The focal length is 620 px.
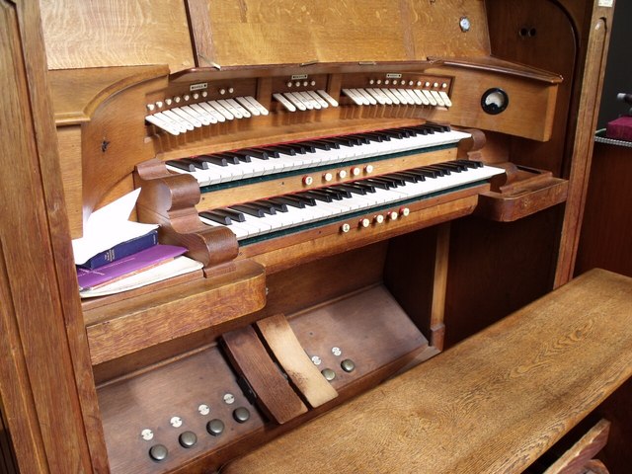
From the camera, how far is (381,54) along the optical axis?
7.08 feet

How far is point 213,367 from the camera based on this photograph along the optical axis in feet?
7.16

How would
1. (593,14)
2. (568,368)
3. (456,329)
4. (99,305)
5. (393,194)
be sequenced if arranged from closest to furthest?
(99,305)
(568,368)
(393,194)
(593,14)
(456,329)

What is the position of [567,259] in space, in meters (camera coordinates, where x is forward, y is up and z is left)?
(2.66, -0.10, -1.08)

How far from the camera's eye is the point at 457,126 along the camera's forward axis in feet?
8.30

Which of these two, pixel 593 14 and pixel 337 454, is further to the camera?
pixel 593 14

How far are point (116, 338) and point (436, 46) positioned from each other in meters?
1.76

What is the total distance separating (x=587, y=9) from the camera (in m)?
2.34

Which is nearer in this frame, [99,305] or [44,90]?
[44,90]

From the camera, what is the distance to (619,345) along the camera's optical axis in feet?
5.75

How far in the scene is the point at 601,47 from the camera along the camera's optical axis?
2.42 meters

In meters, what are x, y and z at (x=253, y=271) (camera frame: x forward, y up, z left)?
(1.50, -0.08, 0.15)

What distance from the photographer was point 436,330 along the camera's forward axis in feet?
9.54

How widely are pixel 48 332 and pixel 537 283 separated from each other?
6.96ft

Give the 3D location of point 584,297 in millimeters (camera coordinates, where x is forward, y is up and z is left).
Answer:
(2029, -199, -880)

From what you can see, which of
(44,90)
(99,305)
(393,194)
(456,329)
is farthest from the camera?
(456,329)

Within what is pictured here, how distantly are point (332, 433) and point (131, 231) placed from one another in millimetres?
649

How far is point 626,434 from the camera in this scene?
1985mm

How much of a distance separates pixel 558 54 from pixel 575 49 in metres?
0.07

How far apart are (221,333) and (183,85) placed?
2.97 feet

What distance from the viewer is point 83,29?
157 centimetres

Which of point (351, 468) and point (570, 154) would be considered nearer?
point (351, 468)

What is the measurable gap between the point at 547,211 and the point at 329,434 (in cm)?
167
